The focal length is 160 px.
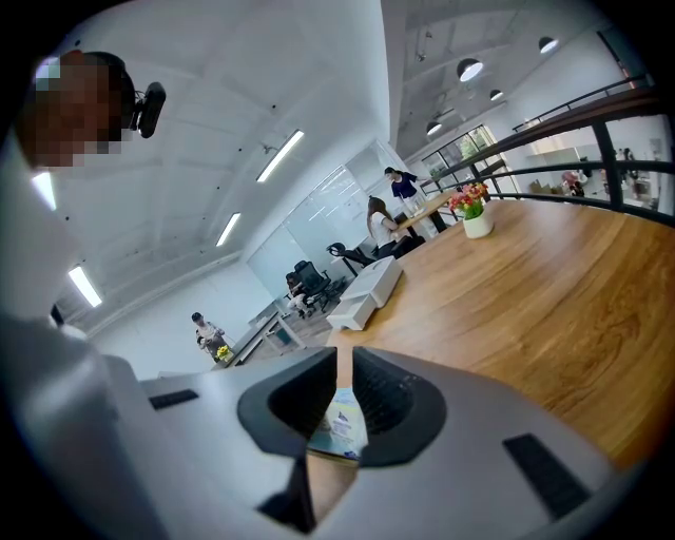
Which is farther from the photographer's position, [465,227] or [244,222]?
[244,222]

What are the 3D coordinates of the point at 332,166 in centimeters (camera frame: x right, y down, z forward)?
(-23.5, -225.5, 318.1)

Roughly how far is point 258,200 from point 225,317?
330.1 centimetres

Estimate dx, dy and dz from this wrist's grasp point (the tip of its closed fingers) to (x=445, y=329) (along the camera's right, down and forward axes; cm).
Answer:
(23.1, 8.3, 19.4)

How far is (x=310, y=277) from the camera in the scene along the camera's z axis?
3.548m

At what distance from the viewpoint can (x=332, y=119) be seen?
8.727 ft

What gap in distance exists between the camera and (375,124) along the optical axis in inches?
104.54

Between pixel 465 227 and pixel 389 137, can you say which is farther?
pixel 389 137

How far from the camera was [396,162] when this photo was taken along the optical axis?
2907 millimetres

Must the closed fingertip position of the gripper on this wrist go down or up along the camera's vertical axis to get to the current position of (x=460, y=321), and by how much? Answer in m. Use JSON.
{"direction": "down", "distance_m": 0.063}

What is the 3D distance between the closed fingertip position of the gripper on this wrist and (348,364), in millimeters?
376

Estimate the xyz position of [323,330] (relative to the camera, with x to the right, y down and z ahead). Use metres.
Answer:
(-0.334, 1.054, 2.532)

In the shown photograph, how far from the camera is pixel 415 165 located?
477.0cm

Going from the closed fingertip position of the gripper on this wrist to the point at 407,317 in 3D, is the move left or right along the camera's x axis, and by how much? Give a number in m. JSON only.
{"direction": "right", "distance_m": 0.189}

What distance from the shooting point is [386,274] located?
2.021 ft

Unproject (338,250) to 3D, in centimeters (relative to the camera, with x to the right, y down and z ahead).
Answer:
(-5.8, -18.7, 173.0)

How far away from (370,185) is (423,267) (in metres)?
3.279

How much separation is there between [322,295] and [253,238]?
8.873 feet

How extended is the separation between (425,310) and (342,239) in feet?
11.226

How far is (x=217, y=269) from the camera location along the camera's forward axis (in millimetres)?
4058

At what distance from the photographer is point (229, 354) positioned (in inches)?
56.61

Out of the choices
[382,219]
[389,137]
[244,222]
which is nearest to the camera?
[382,219]

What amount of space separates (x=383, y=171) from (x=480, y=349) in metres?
3.786

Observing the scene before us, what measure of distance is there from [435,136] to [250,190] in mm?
5983

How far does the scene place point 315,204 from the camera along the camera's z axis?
3596mm

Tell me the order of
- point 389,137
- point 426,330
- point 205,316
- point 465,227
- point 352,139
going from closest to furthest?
point 426,330, point 465,227, point 389,137, point 352,139, point 205,316

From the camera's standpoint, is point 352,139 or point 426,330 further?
point 352,139
